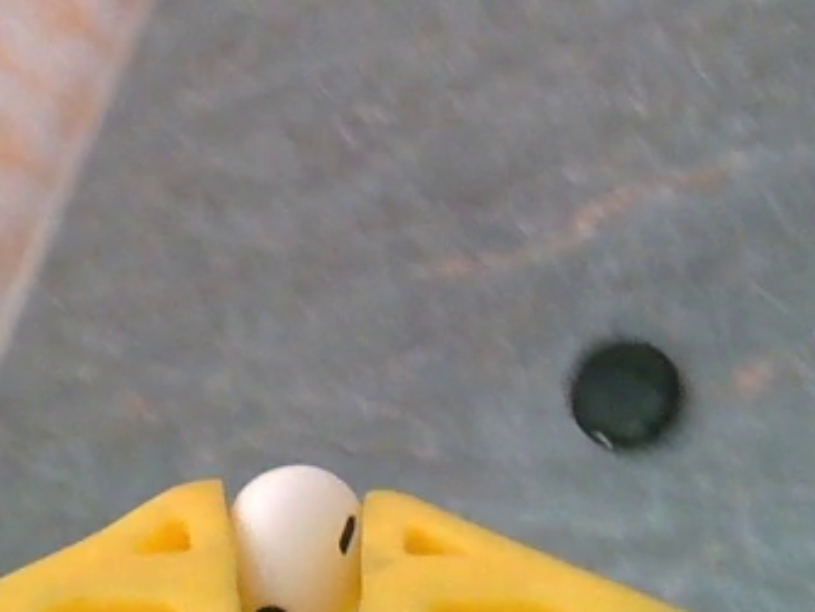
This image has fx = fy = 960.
<question>Moving from the white earbud at x=294, y=513 to the black disc at x=625, y=391, does the horizontal pixel coordinate increase?
A: no
B: yes</question>
<answer>B</answer>
<question>If the camera focused exactly on the black disc at x=625, y=391, would the white earbud at x=294, y=513 be blurred because it lies behind the focus or in front of the focus?
A: in front of the focus
B: behind the focus</question>
<answer>A</answer>
<question>If the white earbud at x=294, y=513 and the black disc at x=625, y=391 traded places in a tray, with the white earbud at x=294, y=513 moving to where the black disc at x=625, y=391 is, which way in the image would the white earbud at x=294, y=513 move, left or right?
A: right
B: left</question>
<answer>A</answer>
